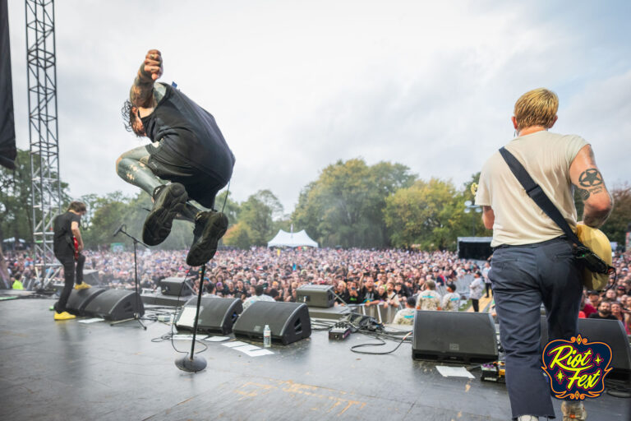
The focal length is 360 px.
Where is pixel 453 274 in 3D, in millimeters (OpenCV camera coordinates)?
(5930, 2727, 15375)

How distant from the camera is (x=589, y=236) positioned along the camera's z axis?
1448 millimetres

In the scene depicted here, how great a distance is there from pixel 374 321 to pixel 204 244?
3.00 meters

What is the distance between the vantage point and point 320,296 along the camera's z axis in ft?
18.1

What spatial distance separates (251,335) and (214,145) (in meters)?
2.51

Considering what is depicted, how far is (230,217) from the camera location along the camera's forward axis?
6297 cm

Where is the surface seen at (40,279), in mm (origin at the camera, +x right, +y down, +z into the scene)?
(-8601, 2173, 11234)

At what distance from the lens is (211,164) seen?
85.5 inches

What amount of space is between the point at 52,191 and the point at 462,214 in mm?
34054

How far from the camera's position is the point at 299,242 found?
2911 centimetres

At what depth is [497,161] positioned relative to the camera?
162 cm

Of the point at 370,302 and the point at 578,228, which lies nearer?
the point at 578,228

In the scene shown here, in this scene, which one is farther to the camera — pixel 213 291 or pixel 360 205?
pixel 360 205

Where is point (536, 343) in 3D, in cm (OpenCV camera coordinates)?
(90, 54, 146)

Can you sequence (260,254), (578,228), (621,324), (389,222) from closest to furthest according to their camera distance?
(578,228) < (621,324) < (260,254) < (389,222)

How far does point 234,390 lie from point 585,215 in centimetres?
226

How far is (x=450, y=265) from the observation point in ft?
60.2

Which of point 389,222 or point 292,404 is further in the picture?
point 389,222

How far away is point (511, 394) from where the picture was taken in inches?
57.4

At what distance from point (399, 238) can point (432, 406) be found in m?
41.3

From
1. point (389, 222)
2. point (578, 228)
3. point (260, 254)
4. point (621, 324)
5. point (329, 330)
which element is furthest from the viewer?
point (389, 222)

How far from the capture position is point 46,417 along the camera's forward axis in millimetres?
2045

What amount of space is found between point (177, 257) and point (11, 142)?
82.3 feet
